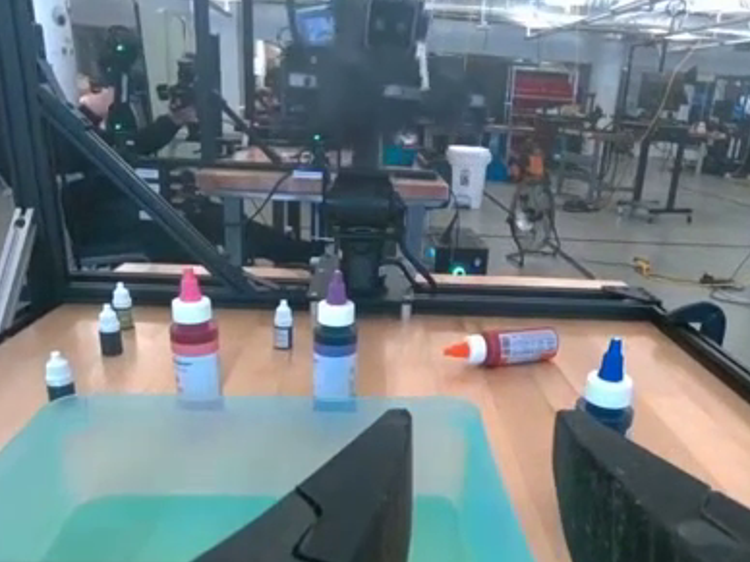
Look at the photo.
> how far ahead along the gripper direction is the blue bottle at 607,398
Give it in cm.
24.4
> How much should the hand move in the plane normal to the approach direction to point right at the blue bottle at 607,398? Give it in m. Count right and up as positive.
0.094, -0.109
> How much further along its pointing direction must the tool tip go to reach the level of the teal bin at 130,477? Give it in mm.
241
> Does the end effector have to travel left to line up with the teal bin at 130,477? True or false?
true
